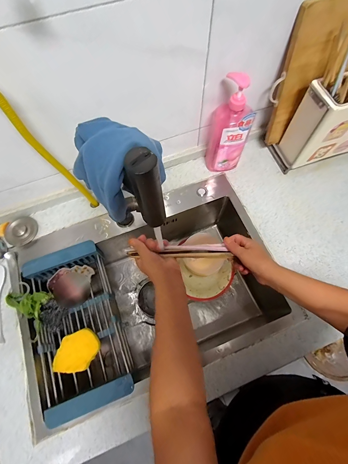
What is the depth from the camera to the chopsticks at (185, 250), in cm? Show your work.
Edges: (126, 250), (229, 251)
Real size across the line of sight ≈ 21.7 cm
Size in pixels = √((229 − 126)² + (251 − 250)²) = 103 px
Focal length ≈ 240 px
Distance = focal length × real size / size in pixels = 240 × 21.7 / 103 = 50.6 cm
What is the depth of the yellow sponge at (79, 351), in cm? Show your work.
Edges: (56, 351), (99, 351)
Real size across the line of sight ≈ 10.5 cm
Size in pixels = 99 − 56 = 43 px
Distance = focal length × real size / size in pixels = 240 × 10.5 / 43 = 58.6 cm
